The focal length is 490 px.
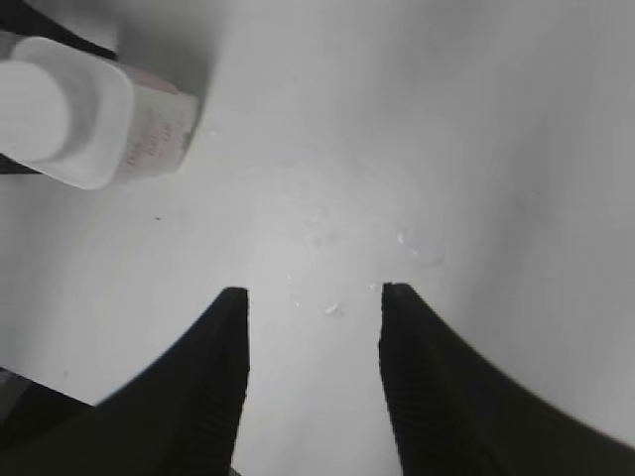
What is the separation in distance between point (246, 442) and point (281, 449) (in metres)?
0.03

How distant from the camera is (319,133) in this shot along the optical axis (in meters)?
0.30

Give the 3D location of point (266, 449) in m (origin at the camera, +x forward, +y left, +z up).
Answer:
(0.368, 0.040, -0.173)

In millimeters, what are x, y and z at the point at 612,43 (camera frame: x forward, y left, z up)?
(280, -167, 101)

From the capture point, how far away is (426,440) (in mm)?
83

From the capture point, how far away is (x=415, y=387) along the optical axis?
90mm

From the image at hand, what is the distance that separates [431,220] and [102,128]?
0.20 meters

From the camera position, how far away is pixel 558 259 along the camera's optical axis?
0.31 meters

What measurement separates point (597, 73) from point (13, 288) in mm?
417

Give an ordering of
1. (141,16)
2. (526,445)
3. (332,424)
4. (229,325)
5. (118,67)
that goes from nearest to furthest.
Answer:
(526,445) < (229,325) < (118,67) < (141,16) < (332,424)

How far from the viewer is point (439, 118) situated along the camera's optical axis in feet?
0.98

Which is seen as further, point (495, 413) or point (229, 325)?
point (229, 325)

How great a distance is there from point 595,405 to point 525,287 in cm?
9.8

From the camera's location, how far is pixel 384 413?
0.35 meters

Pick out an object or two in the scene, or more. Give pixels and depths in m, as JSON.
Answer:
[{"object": "bottle", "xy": [84, 119], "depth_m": 0.207}, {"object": "cap", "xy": [29, 105], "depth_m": 0.191}]

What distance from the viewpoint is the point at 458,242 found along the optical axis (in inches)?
12.47

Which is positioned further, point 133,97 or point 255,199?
point 255,199

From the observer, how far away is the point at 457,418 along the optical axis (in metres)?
0.07
